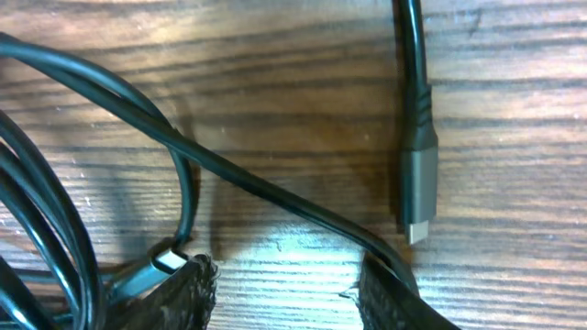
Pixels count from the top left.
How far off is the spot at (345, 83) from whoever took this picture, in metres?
Maybe 0.078 metres.
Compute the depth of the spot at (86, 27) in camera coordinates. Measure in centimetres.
Depth: 8.3 centimetres.
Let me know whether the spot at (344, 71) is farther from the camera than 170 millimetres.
no
